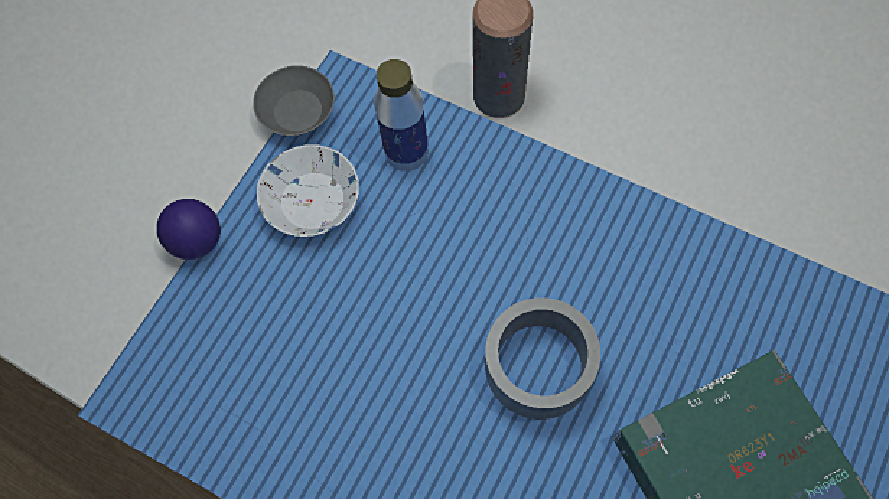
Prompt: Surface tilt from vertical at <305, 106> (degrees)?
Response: Roughly 90°.

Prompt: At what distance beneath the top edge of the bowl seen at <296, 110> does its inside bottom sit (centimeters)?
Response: Roughly 2 cm.

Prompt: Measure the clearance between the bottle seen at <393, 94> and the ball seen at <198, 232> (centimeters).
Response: Roughly 17 cm.

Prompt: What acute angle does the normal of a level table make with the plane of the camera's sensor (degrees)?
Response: Roughly 67°.

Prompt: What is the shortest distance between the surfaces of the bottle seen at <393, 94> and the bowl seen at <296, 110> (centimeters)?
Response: Roughly 6 cm.

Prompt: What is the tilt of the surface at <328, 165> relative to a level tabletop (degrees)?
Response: Roughly 54°.

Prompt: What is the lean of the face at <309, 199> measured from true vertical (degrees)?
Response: Roughly 90°.

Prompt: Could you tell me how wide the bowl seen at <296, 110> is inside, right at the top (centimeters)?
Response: Roughly 8 cm.

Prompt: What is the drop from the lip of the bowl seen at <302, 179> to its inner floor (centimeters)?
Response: Roughly 2 cm.

